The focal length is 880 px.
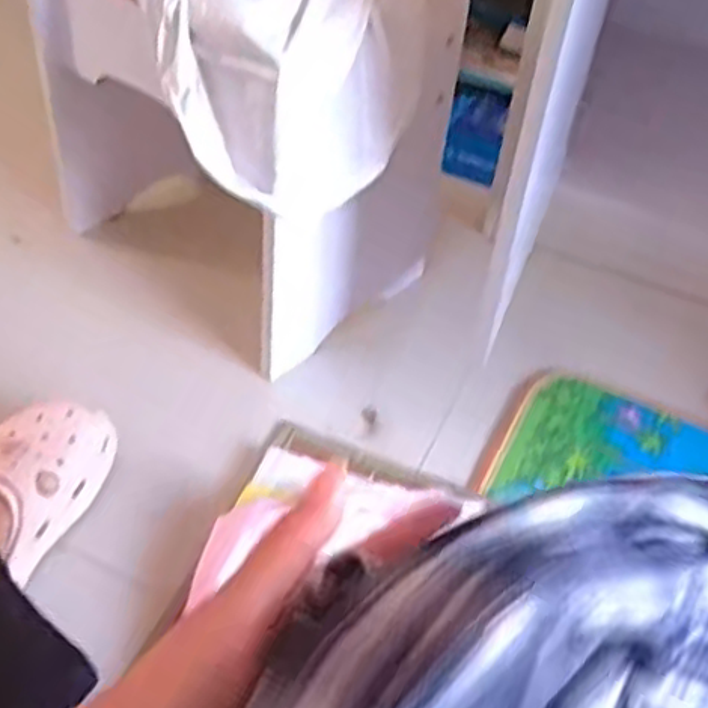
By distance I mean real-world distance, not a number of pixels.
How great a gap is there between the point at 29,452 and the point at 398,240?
46.3 centimetres

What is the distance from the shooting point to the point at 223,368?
956mm

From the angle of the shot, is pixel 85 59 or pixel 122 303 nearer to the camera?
pixel 85 59

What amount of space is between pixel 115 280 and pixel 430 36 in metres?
0.529

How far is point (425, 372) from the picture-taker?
3.057ft

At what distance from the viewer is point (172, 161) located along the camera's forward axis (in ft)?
3.560

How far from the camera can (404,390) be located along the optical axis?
0.927 metres

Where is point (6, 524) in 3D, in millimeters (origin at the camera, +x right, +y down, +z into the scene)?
(-268, 131, 691)

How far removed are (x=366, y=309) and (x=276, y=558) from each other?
745 mm

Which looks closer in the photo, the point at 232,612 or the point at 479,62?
the point at 232,612

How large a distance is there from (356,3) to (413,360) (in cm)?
37.4

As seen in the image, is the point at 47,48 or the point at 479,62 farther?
the point at 479,62

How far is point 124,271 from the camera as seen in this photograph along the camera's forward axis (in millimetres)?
1117

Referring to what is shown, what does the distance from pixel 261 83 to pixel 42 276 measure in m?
0.476

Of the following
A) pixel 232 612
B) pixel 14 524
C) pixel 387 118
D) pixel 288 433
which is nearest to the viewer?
pixel 232 612

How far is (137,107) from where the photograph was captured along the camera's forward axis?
3.345 feet

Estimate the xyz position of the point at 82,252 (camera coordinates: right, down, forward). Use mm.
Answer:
(-331, -124, 1074)

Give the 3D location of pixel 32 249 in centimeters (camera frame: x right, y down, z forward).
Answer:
(-38.0, -12.4, 104.4)

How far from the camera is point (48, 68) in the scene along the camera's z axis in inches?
36.33

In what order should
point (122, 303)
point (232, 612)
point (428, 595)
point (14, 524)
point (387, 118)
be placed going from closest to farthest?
1. point (428, 595)
2. point (232, 612)
3. point (14, 524)
4. point (387, 118)
5. point (122, 303)

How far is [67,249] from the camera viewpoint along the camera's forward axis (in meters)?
1.061

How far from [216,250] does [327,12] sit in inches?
19.78

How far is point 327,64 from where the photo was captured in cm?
70.7
